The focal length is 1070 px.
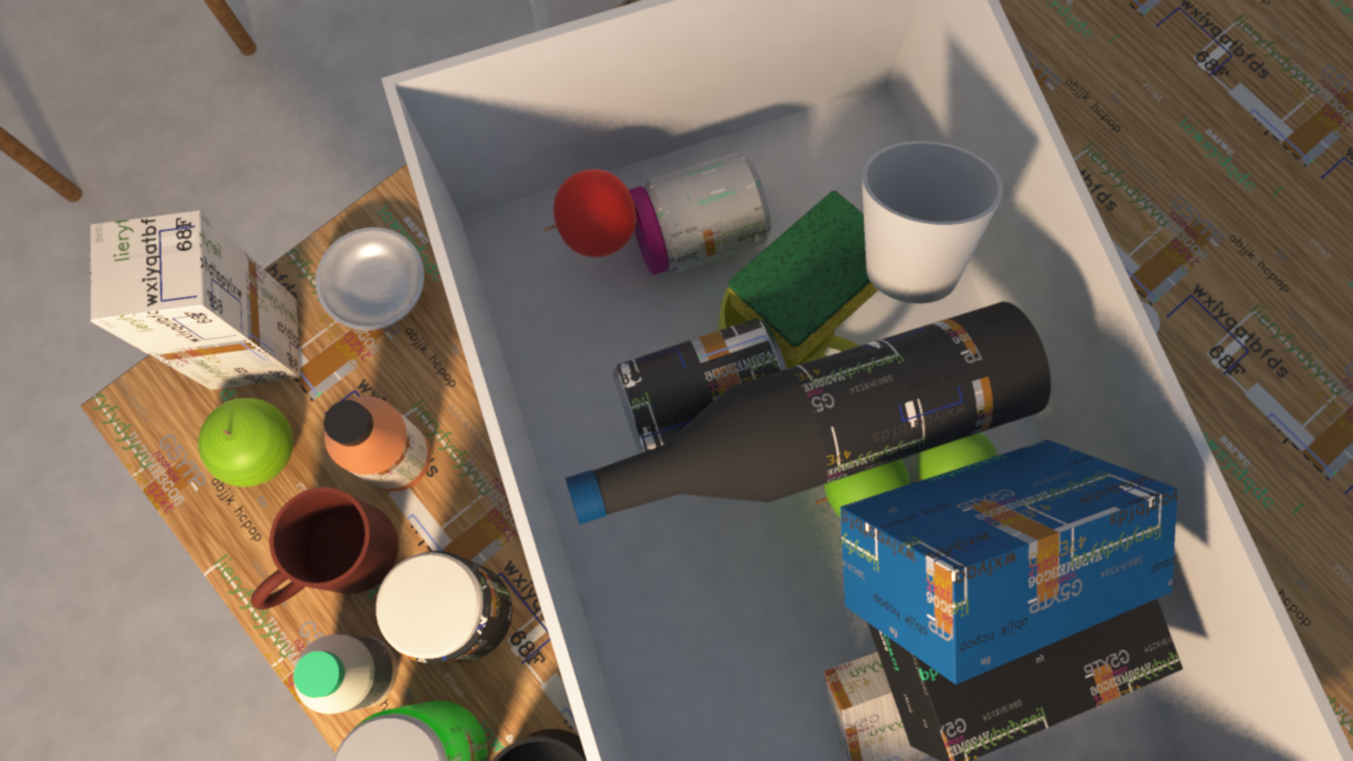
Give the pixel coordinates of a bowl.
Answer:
(370, 278)

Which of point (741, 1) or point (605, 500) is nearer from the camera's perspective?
point (605, 500)

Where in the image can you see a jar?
(701,213)

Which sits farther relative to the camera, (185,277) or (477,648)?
(477,648)

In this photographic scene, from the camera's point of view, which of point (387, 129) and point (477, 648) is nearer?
point (477, 648)

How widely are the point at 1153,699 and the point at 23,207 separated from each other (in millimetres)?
1822

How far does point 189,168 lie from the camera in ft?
5.90

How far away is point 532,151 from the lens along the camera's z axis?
83.5 cm

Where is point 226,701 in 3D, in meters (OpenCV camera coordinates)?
(-0.666, 0.476, 1.586)

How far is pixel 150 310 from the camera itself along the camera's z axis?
0.69 meters

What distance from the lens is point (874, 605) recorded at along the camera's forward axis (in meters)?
0.61

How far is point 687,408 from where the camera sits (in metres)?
0.70

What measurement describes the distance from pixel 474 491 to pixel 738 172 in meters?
0.33

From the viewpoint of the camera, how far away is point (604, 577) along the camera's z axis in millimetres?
827

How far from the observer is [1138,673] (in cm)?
66.3

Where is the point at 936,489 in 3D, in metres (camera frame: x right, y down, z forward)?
(0.154, 0.064, 0.635)

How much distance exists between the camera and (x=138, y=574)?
1.63 meters

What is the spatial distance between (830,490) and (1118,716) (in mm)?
275

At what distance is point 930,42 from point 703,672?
1.671ft
